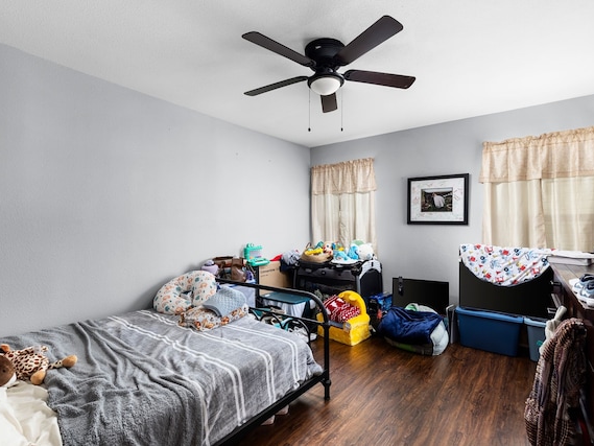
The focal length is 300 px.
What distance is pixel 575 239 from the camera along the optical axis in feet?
9.51

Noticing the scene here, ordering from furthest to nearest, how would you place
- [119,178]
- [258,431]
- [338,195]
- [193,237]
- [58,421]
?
[338,195]
[193,237]
[119,178]
[258,431]
[58,421]

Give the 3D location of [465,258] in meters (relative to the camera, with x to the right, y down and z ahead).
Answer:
(1.78, 0.38, 3.13)

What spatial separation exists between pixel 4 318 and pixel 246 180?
100 inches

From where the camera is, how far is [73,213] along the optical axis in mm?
2506

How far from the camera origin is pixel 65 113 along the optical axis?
8.08 feet

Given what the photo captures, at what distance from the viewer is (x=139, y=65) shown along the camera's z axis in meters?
2.40

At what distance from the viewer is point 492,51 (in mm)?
2082

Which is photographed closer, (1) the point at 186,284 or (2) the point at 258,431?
(2) the point at 258,431

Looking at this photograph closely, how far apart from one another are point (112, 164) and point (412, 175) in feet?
11.1

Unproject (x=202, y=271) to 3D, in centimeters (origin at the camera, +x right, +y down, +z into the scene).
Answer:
(-100, 51, 323)

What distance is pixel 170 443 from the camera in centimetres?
143

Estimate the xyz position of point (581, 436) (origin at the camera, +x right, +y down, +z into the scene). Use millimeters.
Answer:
(1503, 1122, 1532)

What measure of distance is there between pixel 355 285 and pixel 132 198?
2.61m

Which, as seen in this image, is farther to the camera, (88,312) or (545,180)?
(545,180)

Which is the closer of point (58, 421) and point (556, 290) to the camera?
point (58, 421)

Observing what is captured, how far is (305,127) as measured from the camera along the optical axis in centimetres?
394

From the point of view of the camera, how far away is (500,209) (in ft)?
11.0

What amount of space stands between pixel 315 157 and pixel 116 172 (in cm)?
297

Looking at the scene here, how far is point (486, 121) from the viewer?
3365 mm

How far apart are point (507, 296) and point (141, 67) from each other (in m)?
3.86

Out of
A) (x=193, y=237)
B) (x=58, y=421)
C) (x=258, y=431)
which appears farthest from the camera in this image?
(x=193, y=237)

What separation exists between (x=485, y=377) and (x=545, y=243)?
5.14ft
